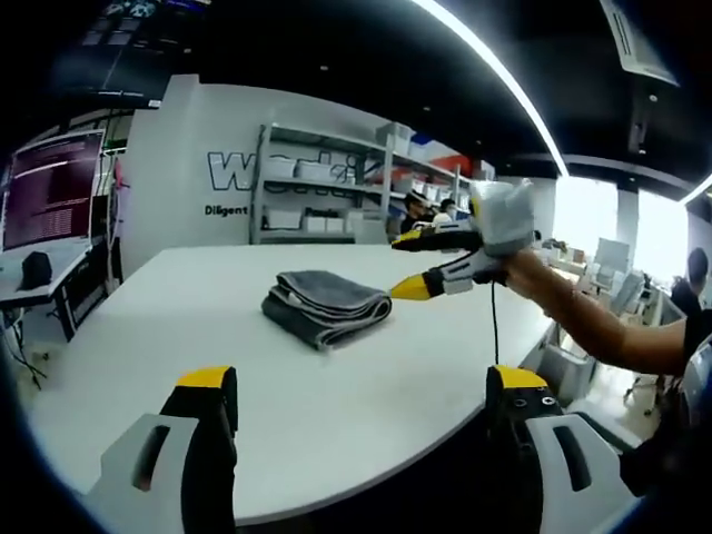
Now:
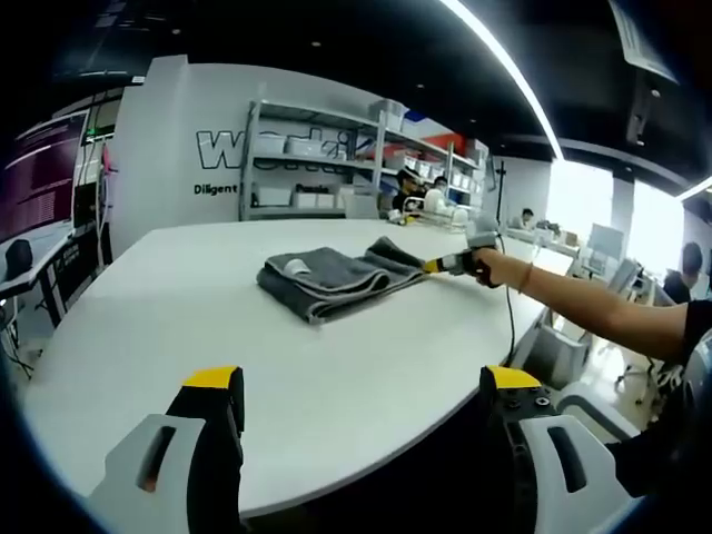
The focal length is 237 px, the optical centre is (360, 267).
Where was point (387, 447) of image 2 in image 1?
[389, 461]
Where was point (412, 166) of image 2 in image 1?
[419, 189]
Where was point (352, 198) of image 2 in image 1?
[360, 222]
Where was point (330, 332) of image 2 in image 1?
[336, 359]
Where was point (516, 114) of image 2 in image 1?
[519, 131]
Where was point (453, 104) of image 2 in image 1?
[458, 125]
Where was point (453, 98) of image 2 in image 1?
[458, 119]
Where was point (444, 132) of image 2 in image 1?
[450, 154]
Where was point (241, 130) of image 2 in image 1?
[252, 153]
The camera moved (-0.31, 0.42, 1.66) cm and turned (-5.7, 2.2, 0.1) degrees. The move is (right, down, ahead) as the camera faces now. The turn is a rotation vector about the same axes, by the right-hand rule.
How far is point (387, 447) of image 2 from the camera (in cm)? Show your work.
Same point in image 1: (389, 461)
Lens distortion: too large to triangulate
Depth ~ 14.3 cm
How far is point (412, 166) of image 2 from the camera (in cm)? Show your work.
Same point in image 1: (419, 189)
Lens distortion: too large to triangulate
Depth ~ 316.8 cm
